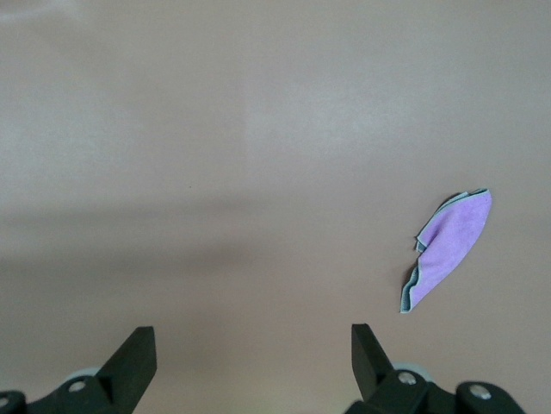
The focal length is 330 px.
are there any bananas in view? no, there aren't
What distance separates pixel (386, 278) from the camera? Tell me briefly. Depth: 65.6cm.
What's the distance from my viewpoint to pixel (337, 368)? Answer in a sentence. The depth is 68.9cm.
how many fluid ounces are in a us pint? there are 16 fluid ounces in a us pint.
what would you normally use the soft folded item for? it's normally used for wiping or drying things.
Is it pixel (298, 399) or pixel (142, 363) that's closer to the camera? Answer in a sentence. The nearer one is pixel (142, 363).
Along the viewing direction, how far away is the towel at (451, 244)? Tell me briefly. 64.0cm.
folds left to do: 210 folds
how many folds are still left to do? there are 210 folds left to do.
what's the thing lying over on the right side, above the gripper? a folded purple cloth
